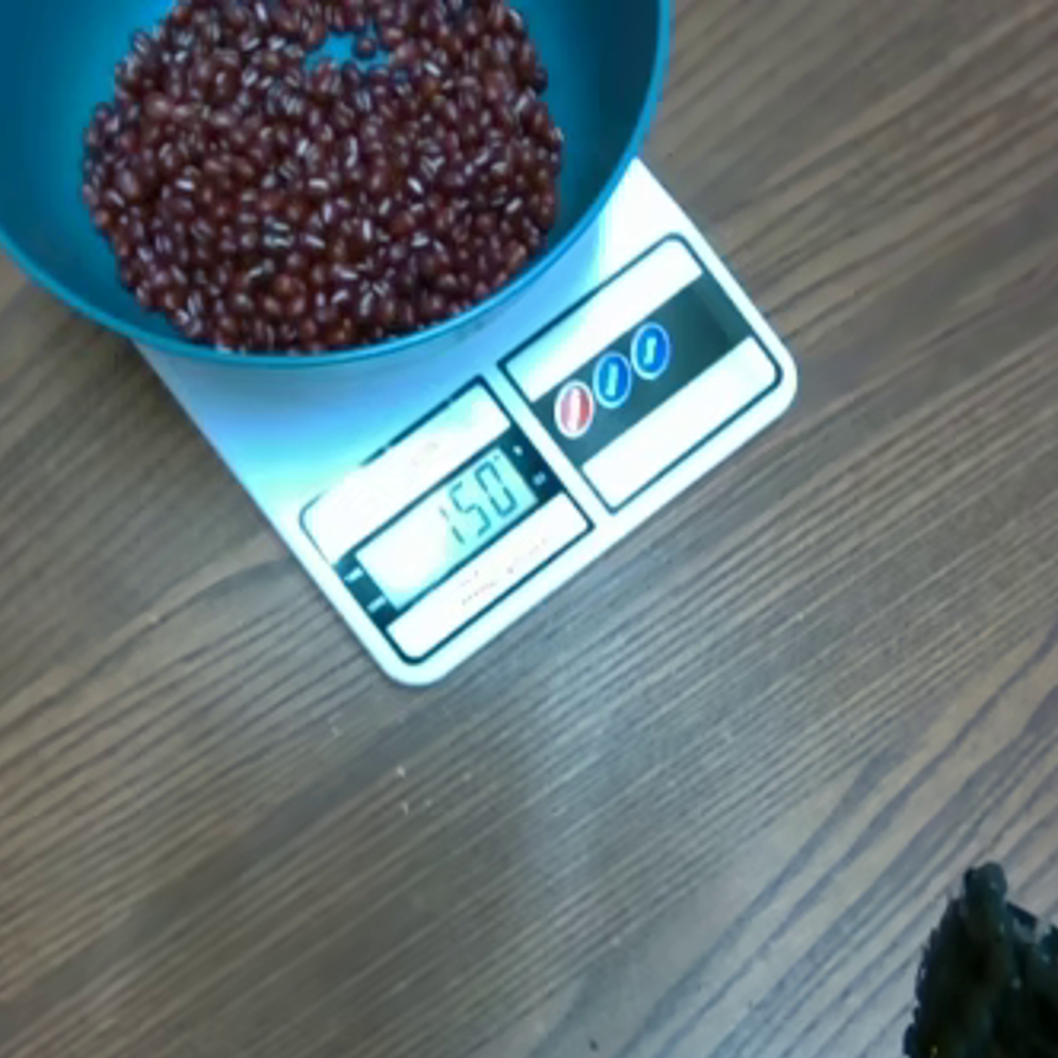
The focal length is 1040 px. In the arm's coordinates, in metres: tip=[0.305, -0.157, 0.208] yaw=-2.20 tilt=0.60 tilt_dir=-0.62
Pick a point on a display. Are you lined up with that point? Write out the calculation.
Display: pixel (463, 508)
Spot straight below the gripper: (449, 796)
Gap right in the image ≈ 0.003 m
Gap up in the image ≈ 0.084 m
Image right, in the arm's axes = (cos(yaw), sin(yaw)) = (cos(-2.20), sin(-2.20)) = (-0.589, -0.808)
Image up, in the arm's axes = (-sin(yaw), cos(yaw)) = (0.808, -0.589)
Move = gap right · image right + gap up · image up = 0.003 · (-0.589, -0.808) + 0.084 · (0.808, -0.589) = (0.066, -0.052) m
Target = tip + move = (0.305, -0.157) + (0.066, -0.052) = (0.371, -0.209) m
Distance to move = √(0.066² + (-0.052)²) = 0.084 m
Lined up (within 0.02 m)? 0.084 ≥ 0.02, so no
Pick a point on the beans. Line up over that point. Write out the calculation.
Beans: pixel (320, 160)
Spot straight below the gripper: (449, 796)
Gap right in the image ≈ -0.035 m
Gap up in the image ≈ 0.166 m
Image right, in the arm's axes = (cos(yaw), sin(yaw)) = (cos(-2.20), sin(-2.20)) = (-0.589, -0.808)
Image up, in the arm's axes = (-sin(yaw), cos(yaw)) = (0.808, -0.589)
Move = gap right · image right + gap up · image up = -0.035 · (-0.589, -0.808) + 0.166 · (0.808, -0.589) = (0.155, -0.069) m
Target = tip + move = (0.305, -0.157) + (0.155, -0.069) = (0.460, -0.226) m
Distance to move = √(0.155² + (-0.069)²) = 0.170 m
Lined up before the move (within 0.02 m)? 0.170 ≥ 0.02, so no
